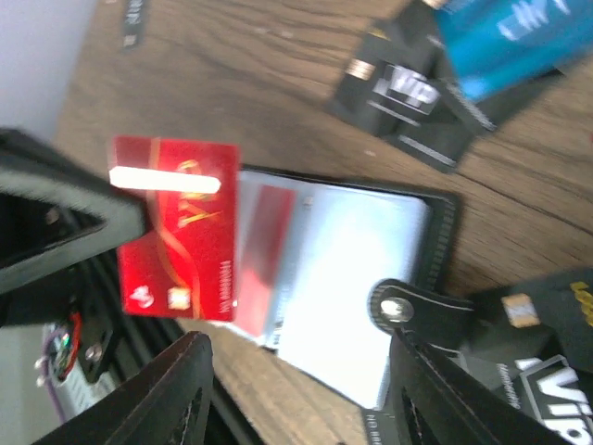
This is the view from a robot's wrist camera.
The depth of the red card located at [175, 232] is 6.2 inches.
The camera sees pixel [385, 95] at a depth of 7.2 inches.
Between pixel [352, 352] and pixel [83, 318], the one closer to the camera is pixel [352, 352].
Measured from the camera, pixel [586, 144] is 5.1 inches away.
